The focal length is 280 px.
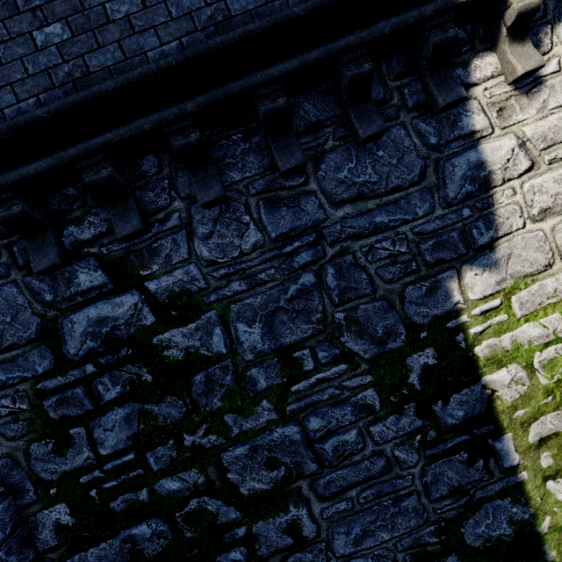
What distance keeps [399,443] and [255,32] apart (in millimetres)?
4972

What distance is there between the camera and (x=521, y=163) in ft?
11.5

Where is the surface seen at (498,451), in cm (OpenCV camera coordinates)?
(286, 225, 370)

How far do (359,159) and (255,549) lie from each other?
16.8ft

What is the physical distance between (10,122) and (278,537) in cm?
557

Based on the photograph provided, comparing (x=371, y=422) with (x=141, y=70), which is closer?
(x=141, y=70)

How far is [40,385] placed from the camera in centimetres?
340

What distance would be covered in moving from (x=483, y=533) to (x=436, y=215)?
4264 millimetres

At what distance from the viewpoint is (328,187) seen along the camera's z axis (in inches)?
135

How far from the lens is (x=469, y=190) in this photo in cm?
350

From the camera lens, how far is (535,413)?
12.1 ft

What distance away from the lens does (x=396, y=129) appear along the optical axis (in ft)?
11.2

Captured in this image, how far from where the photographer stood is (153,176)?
333cm

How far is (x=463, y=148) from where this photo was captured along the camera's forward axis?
3467 mm

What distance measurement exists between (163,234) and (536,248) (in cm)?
467

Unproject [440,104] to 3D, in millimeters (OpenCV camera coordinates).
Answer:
(1842, -2045, 3248)

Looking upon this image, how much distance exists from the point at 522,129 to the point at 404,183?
5.34 ft

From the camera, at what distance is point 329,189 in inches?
135

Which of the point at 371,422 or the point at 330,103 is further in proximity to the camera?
the point at 371,422

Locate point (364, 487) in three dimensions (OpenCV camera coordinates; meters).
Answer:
(1.09, 2.69, 3.65)

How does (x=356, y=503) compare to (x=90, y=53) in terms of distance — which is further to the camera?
(x=356, y=503)
